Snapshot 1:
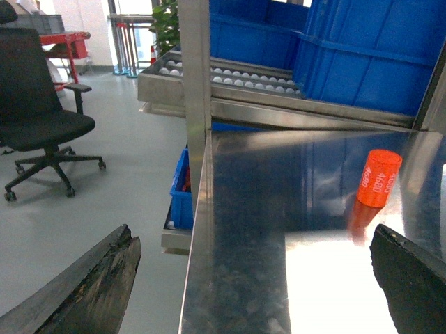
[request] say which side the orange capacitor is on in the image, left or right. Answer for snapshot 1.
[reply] right
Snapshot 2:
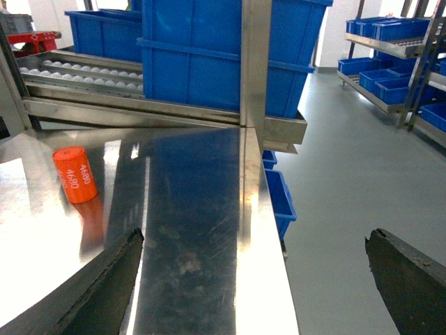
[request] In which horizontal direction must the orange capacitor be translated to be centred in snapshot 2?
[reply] right
